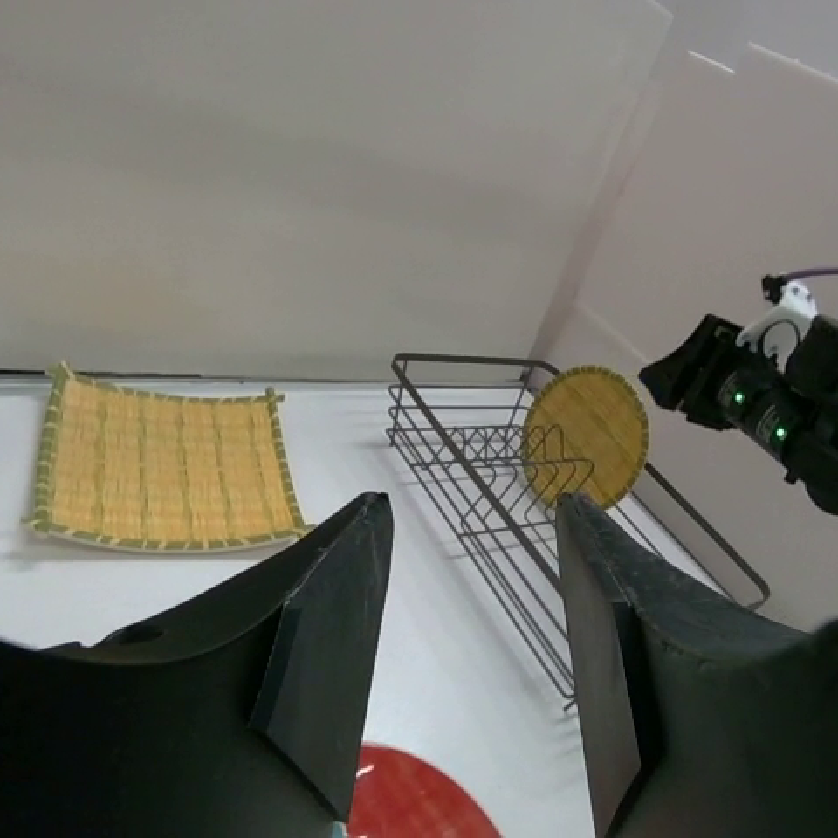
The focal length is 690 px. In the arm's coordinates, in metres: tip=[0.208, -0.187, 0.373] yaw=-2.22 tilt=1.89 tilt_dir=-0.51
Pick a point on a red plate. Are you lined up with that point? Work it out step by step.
Red plate: pixel (405, 798)
Going straight down, the gripper lands: below the image
Error right in the image ≈ 0.086 m
Error up in the image ≈ 0.141 m
Image right, in the arm's axes = (cos(yaw), sin(yaw)) = (cos(-2.22), sin(-2.22)) = (-0.605, -0.797)
Image up, in the arm's axes = (-sin(yaw), cos(yaw)) = (0.797, -0.605)
Move = error right × image right + error up × image up = 0.086 × (-0.605, -0.797) + 0.141 × (0.797, -0.605) = (0.060, -0.154) m
Target = tip + move = (0.208, -0.187) + (0.060, -0.154) = (0.268, -0.341) m
Distance to move = √(0.060² + (-0.154)²) = 0.165 m
Lined up (within 0.02 m)? 0.165 ≥ 0.02, so no
